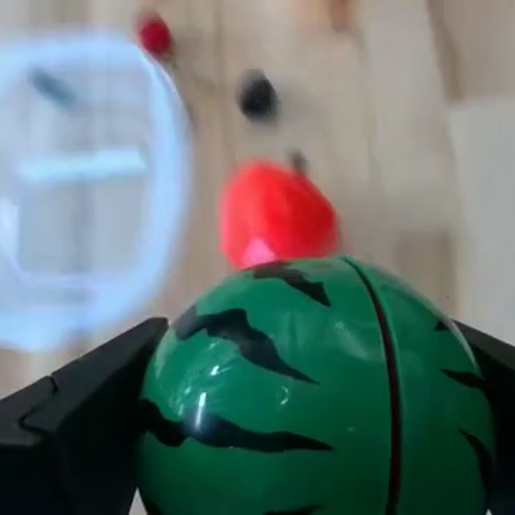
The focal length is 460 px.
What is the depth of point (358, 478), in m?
0.062
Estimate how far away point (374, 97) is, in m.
0.267
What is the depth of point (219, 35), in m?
0.299
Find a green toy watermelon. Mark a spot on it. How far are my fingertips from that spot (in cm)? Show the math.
Where the fingertips would meet: at (310, 342), depth: about 11.0 cm
Green toy watermelon: at (315, 414), depth: about 6.3 cm
Forward = object depth - fingertip depth = 6.3 - 11.0 = -4.7 cm
Right of the fingertips: about -0.4 cm
Down from the fingertips: about 0.2 cm
Distance = sqrt(forward^2 + right^2 + down^2) = sqrt((-4.7)^2 + (-0.4)^2 + 0.2^2) = 4.7 cm
